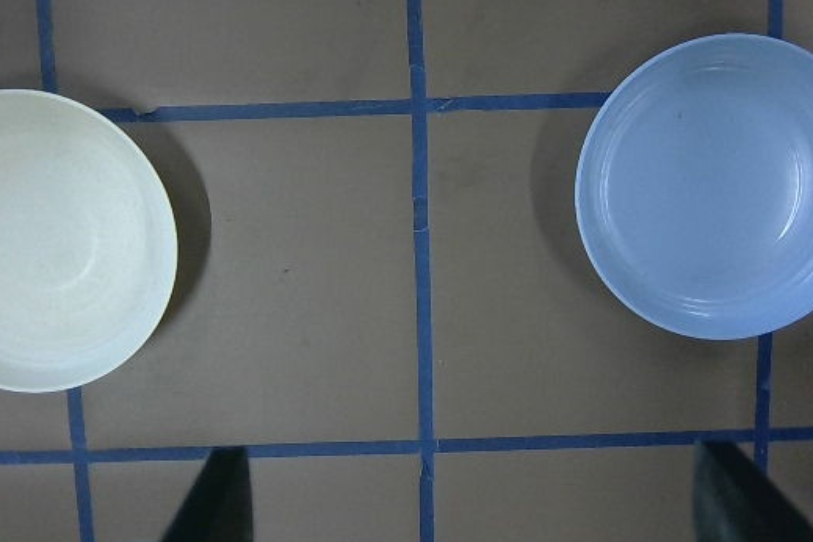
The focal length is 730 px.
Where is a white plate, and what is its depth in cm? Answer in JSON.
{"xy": [43, 235], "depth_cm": 49.6}
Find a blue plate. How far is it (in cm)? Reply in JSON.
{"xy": [729, 182], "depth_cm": 49.3}
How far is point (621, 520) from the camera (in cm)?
52.5
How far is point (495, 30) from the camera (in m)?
0.486
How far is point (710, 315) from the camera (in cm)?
49.5
